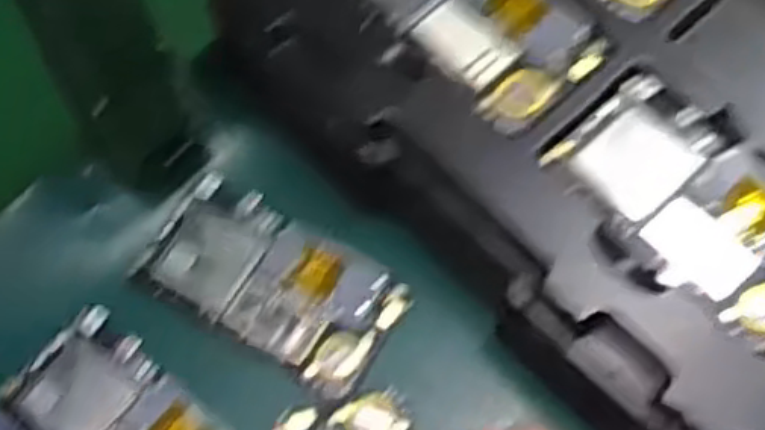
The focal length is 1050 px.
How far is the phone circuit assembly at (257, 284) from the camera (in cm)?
51.9
